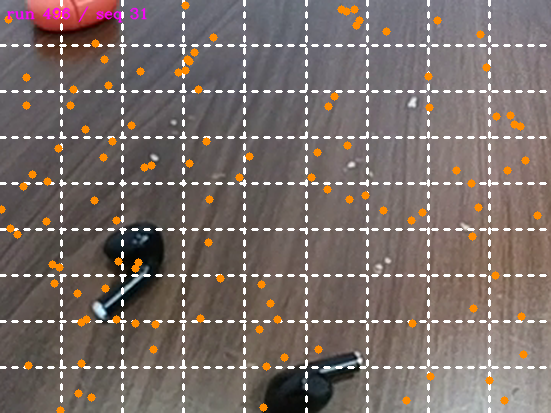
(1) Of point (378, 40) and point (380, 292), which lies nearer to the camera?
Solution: point (380, 292)
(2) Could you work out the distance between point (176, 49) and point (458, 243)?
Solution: 15.8 cm
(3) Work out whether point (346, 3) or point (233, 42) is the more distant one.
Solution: point (346, 3)
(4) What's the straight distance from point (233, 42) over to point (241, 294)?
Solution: 15.0 cm
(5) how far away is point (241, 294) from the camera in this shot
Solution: 15.2 cm
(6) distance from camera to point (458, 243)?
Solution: 17.9 cm
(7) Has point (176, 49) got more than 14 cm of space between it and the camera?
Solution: yes
